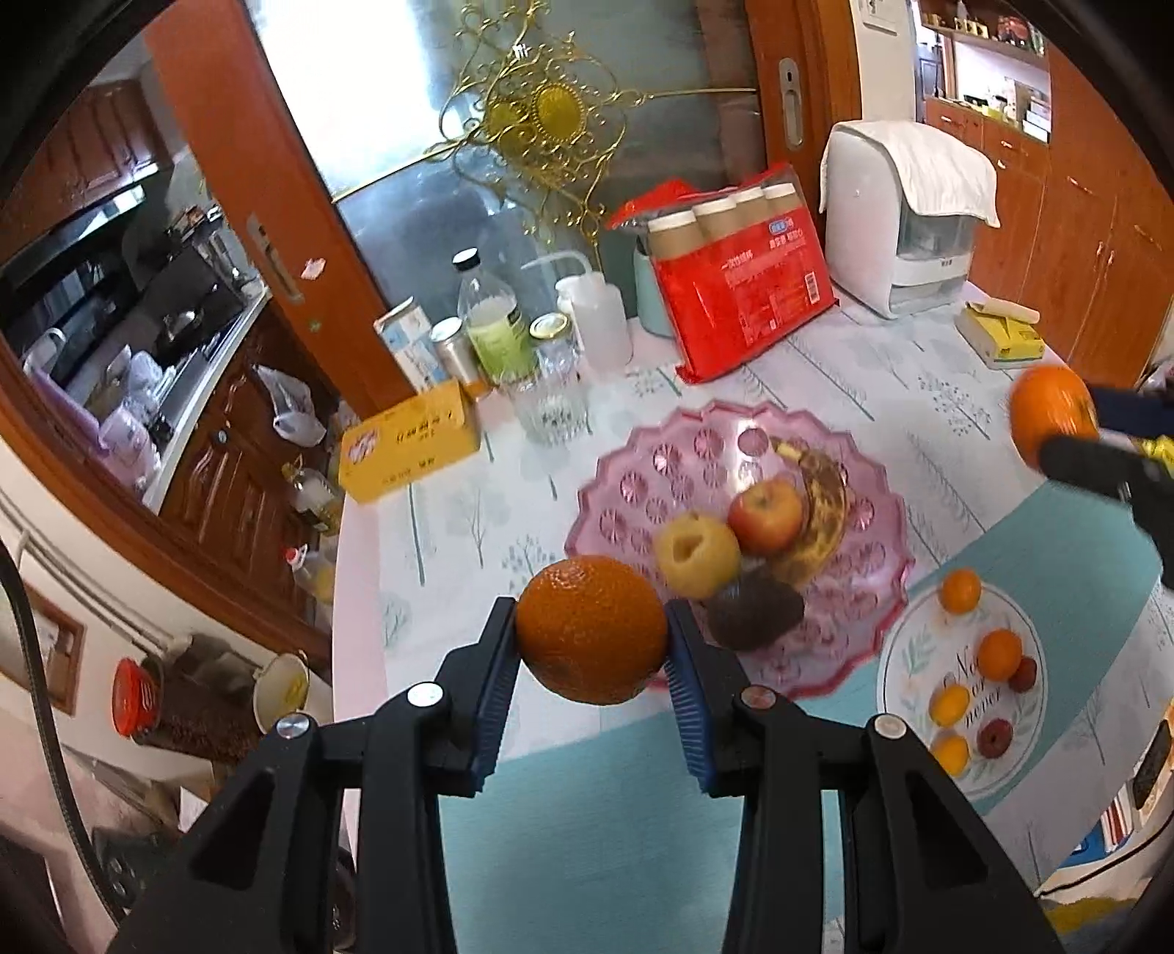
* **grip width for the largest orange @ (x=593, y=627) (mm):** 36
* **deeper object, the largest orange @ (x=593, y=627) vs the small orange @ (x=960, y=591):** small orange
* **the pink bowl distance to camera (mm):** 417
